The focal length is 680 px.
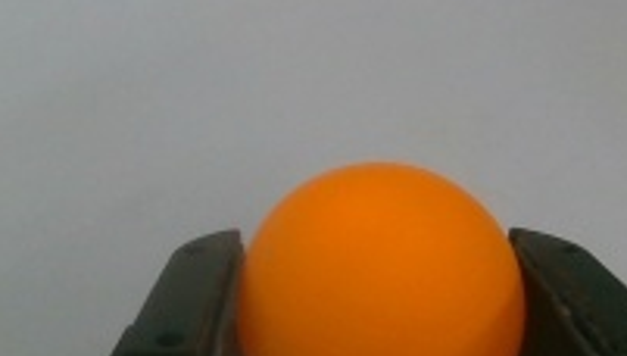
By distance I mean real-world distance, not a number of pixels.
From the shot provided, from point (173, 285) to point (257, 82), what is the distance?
163mm

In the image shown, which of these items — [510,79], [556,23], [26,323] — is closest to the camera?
[26,323]

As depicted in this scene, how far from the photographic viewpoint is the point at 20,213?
19.3cm

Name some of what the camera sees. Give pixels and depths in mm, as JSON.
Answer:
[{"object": "orange ball", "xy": [382, 304], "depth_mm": 68}]

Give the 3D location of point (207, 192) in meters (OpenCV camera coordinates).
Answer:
(-0.033, 0.005, 0.211)

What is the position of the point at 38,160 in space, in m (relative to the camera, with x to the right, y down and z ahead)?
(-0.083, -0.005, 0.205)

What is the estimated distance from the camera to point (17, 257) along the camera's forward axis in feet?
0.608

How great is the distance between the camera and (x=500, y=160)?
24.4 cm

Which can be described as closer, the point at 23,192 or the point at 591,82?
the point at 23,192

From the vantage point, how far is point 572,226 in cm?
23.2

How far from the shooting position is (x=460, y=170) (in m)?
0.237

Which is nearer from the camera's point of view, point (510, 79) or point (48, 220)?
point (48, 220)

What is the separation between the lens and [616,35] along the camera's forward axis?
0.988 ft

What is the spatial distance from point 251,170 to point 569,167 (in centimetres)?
11.7

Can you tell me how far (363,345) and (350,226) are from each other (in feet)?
0.040

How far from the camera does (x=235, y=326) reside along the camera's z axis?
8.6 centimetres

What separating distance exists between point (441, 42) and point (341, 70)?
0.047 metres

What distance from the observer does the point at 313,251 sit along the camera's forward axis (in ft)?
0.232
